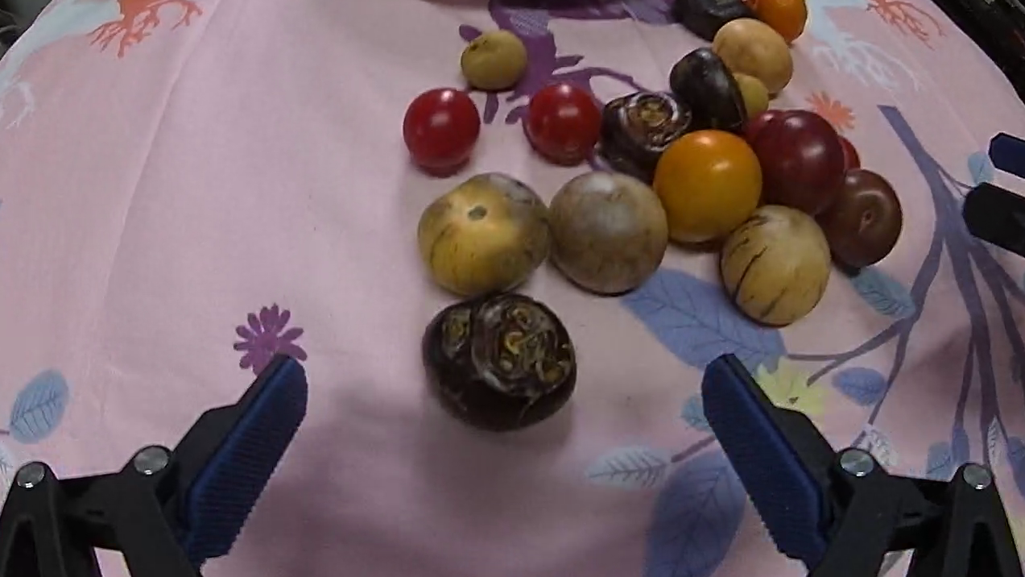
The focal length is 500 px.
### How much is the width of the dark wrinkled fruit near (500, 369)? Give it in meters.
Somewhere near 0.041 meters.

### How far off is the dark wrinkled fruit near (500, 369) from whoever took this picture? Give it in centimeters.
Approximately 12.5 centimeters.

